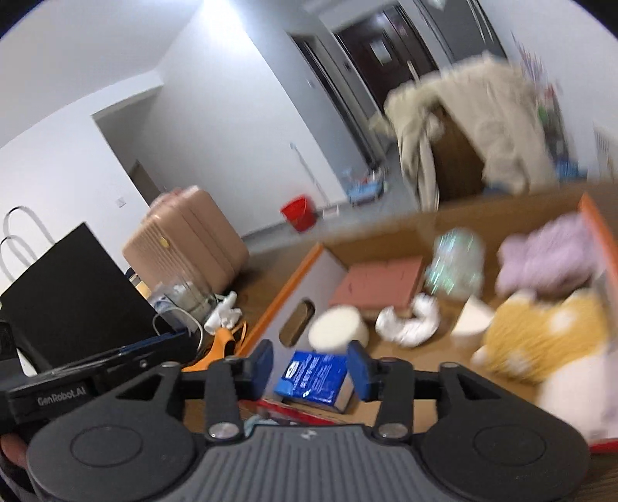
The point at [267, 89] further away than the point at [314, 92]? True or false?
False.
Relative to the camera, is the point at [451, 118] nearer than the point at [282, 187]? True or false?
True.
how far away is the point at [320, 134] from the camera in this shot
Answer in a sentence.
From where the picture was taken, the point at [320, 134] is about 8.5 feet away.
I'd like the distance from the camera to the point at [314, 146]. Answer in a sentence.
The camera is separated from the point at [314, 146] by 8.3 feet.
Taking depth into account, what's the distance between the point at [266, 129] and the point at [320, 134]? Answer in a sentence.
The distance separating the point at [266, 129] and the point at [320, 134] is roughly 1.8 feet.
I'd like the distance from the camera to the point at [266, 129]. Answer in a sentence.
The point at [266, 129] lies at roughly 8.5 feet from the camera.
